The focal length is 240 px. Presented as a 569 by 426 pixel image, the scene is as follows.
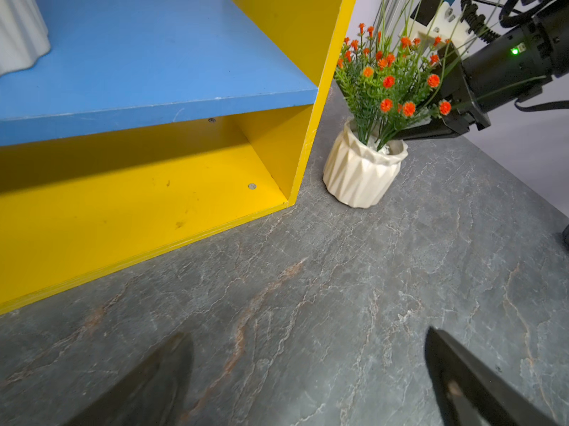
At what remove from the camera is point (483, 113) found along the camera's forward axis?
0.221 metres

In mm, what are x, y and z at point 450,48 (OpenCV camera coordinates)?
(156, -145, 210)

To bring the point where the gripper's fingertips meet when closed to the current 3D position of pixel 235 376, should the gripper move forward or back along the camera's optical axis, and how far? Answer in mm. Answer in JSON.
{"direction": "forward", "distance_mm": 98}

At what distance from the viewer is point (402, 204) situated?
34.4 cm

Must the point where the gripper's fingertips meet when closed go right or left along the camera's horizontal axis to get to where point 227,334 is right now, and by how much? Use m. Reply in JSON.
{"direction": "left", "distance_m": 0.055}

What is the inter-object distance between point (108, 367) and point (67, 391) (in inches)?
0.91

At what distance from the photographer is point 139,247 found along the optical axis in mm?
232

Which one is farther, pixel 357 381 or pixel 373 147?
pixel 373 147

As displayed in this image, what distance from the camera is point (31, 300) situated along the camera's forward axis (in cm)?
20.0

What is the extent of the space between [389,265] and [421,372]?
0.335ft

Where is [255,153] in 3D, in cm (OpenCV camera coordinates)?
(-3.8, -7.6, 33.0)

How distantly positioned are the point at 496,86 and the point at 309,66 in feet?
0.556

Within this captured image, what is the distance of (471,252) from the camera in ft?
1.024

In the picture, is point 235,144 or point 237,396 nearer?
point 237,396

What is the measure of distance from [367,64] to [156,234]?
0.257 metres

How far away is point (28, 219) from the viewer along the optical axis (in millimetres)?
228

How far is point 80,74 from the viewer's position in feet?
0.471

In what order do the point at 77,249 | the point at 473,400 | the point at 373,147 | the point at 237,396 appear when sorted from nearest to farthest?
1. the point at 473,400
2. the point at 237,396
3. the point at 77,249
4. the point at 373,147

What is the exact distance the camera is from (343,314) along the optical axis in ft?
0.772

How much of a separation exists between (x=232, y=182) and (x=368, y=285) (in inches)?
7.65

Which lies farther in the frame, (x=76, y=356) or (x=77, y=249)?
(x=77, y=249)

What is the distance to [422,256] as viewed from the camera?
0.294 m

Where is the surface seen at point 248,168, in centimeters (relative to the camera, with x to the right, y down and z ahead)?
(-4.5, -5.5, 31.3)

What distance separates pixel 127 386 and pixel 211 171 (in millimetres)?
246

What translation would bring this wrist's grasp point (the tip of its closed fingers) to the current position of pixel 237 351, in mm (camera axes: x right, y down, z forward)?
(-46, 59, 108)

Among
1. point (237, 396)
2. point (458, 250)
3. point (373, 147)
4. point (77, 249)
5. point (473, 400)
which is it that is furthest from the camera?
point (458, 250)

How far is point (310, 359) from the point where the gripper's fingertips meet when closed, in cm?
13.3
